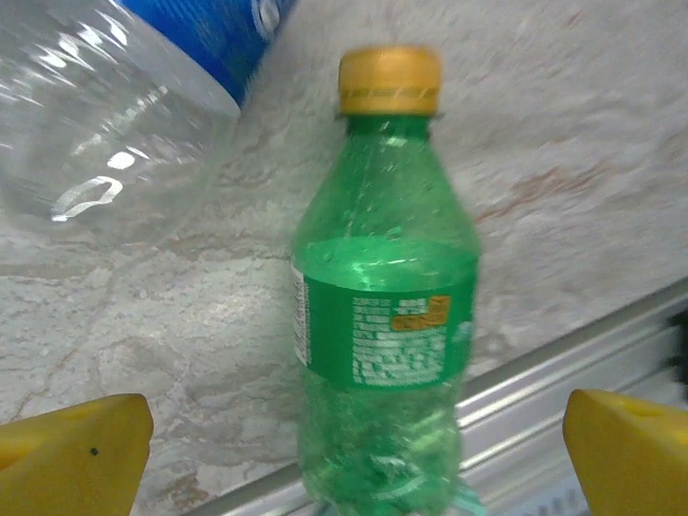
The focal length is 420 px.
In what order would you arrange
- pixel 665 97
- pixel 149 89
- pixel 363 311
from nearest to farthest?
1. pixel 149 89
2. pixel 363 311
3. pixel 665 97

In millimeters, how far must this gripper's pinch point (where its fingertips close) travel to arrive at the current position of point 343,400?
37

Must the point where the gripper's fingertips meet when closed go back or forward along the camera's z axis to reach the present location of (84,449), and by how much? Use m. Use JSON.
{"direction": "back", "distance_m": 0.020}

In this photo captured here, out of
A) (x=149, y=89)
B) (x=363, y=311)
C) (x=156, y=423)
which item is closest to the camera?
(x=149, y=89)

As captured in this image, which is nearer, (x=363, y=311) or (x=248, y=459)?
(x=363, y=311)

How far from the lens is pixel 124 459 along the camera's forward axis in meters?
0.084

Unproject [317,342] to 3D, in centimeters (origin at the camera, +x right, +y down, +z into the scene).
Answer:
(-0.9, 2.5, 12.5)

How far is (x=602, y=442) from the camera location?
0.080m

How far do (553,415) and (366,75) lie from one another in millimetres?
206

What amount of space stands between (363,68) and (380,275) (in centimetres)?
5.7

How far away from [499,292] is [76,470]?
0.578 ft

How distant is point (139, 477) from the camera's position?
90mm

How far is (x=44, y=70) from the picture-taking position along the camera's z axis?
0.264ft

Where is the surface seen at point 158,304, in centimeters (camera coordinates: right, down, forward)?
(-7.0, 1.7, 15.4)

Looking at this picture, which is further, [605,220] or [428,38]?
[605,220]

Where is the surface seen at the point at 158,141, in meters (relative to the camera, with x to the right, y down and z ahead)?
(-0.042, -0.026, 0.092)

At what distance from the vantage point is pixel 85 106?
0.083 m

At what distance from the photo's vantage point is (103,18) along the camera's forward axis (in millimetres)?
77

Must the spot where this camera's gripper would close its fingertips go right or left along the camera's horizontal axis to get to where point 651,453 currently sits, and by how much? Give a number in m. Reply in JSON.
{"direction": "right", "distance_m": 0.047}

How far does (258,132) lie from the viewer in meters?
0.147

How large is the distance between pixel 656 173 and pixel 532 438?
15.1 cm

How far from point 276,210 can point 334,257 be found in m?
0.047

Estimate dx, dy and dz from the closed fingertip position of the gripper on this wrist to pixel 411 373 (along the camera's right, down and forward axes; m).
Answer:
(0.016, -0.002, 0.027)

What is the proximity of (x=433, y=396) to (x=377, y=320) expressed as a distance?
33 mm

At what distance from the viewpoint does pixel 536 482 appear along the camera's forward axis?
0.796 ft

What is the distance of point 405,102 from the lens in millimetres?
115

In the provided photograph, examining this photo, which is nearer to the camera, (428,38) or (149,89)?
(149,89)
